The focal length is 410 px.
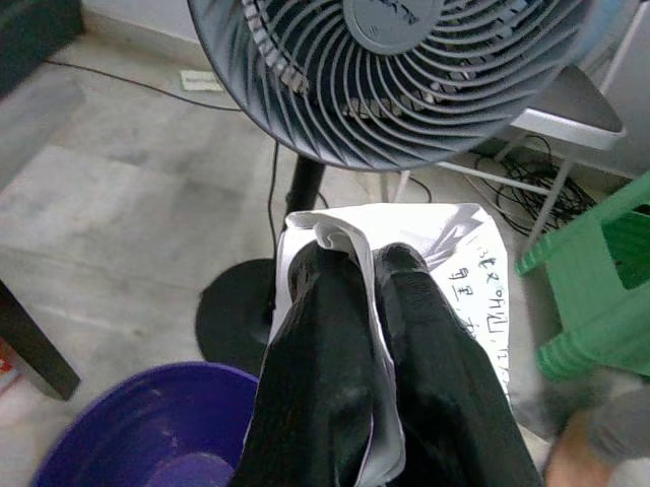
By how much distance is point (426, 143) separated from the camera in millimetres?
305

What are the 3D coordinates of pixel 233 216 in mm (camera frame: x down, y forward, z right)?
(-59, 966, -209)

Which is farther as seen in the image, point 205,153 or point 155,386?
point 205,153

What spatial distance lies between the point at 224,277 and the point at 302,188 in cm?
40.7

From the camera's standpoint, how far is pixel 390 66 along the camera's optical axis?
272 mm

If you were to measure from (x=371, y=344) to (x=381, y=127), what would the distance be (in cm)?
26.0

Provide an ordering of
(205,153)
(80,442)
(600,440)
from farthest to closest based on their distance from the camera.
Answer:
1. (205,153)
2. (600,440)
3. (80,442)

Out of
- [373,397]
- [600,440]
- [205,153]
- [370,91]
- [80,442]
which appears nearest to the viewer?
[373,397]

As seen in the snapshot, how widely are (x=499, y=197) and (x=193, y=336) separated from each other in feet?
3.007

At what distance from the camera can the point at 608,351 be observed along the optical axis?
0.801 meters

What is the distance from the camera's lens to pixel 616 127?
82.5cm

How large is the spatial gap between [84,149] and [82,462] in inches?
30.56

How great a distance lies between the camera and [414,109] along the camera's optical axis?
11.62 inches

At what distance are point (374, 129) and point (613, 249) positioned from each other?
0.819m

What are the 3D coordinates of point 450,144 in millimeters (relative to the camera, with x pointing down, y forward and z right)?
(-72, 306, 94)

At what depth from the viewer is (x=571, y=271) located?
2.952ft

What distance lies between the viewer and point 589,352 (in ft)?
2.688

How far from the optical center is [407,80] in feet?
0.913

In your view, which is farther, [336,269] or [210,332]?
[210,332]

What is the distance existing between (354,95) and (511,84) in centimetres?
10.4

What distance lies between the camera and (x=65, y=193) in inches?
35.94

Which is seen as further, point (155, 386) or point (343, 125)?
point (155, 386)

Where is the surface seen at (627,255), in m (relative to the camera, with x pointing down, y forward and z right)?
(0.026, 0.857, 0.630)
